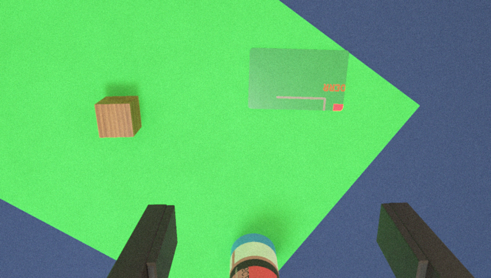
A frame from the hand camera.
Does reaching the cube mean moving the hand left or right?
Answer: left
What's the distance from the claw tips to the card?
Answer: 23.8 cm
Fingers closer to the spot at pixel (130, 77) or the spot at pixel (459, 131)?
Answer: the spot at pixel (130, 77)
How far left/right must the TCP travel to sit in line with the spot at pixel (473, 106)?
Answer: right 19.8 cm
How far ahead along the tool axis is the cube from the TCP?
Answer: 20.5 cm
